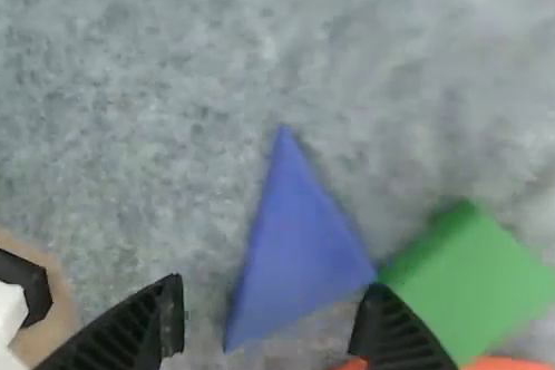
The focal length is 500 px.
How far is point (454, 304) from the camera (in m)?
0.127
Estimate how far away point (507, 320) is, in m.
0.128
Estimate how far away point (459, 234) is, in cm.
12.1
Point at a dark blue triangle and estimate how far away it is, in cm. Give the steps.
Pixel: (305, 260)
Edge pixels: (251, 237), (375, 270)
Span in the image = √((375 - 251)² + (270 - 237)²) = 128 px
Physical span ≈ 3.4 cm
Depth = focal length · physical span / span in the image = 500 · 3.4 / 128 = 13.3 cm
